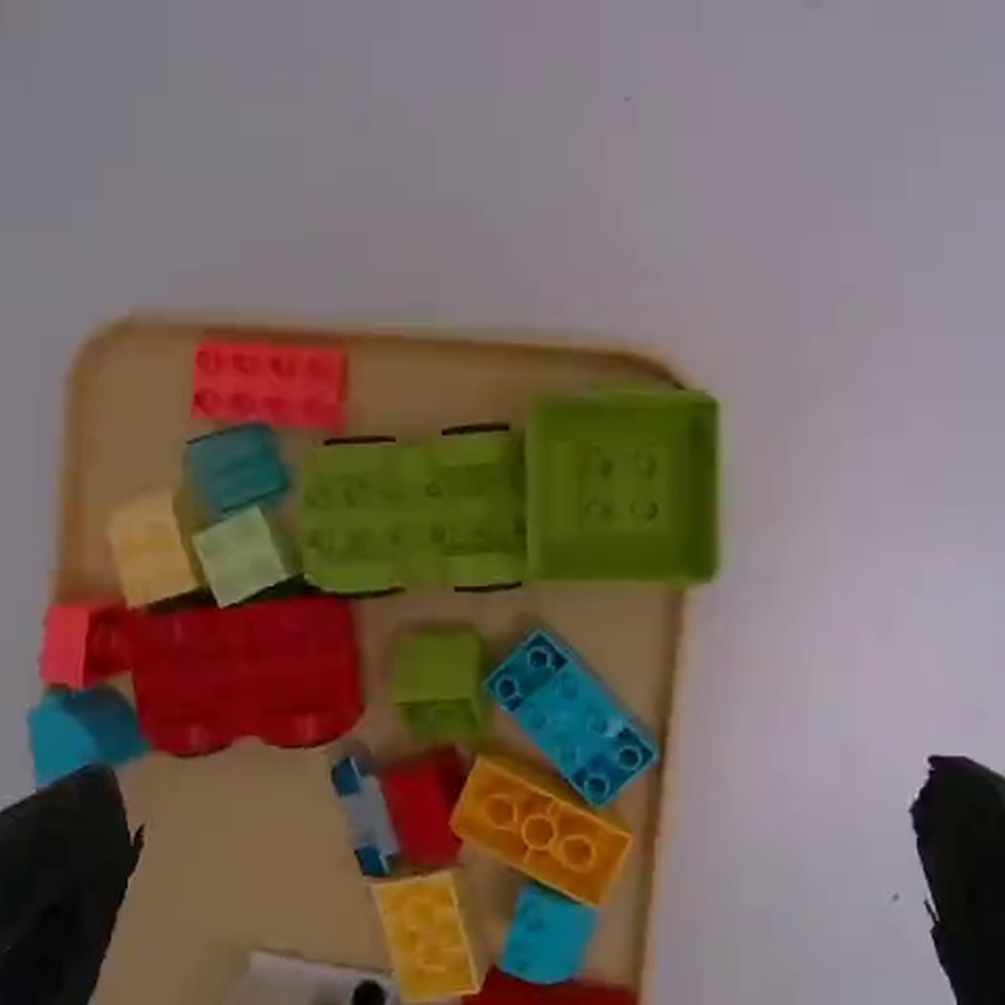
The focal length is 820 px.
Question: Pulling the red brick at <271, 386> toward the side edge of the photo it's closest to: right or left?
Answer: left

Question: From the camera's view, which side of the blue brick at <570, 717> should you push, right or left, to slide it toward the red brick at <271, 386>?
Answer: right

